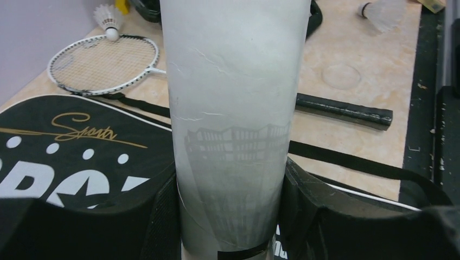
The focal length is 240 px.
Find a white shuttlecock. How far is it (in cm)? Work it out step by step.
Location: (107, 13)
Edges: (101, 27), (121, 13)
Apparent size = √((121 - 101)² + (27 - 13)²) = 24 px
True size ≈ 5.7 cm
Distance from the camera = focal length × true size / apparent size = 240 × 5.7 / 24 = 57.0 cm
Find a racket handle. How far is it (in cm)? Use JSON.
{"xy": [374, 117], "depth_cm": 32.7}
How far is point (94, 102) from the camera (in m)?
0.41
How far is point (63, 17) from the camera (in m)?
0.52
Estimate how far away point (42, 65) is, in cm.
51.3
